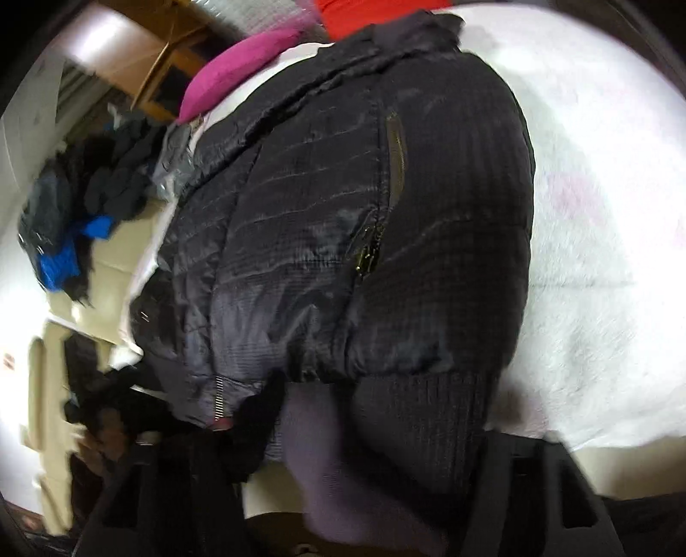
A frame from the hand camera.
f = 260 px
Can the camera see the jacket right now? yes
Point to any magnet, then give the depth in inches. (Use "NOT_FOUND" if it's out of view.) NOT_FOUND
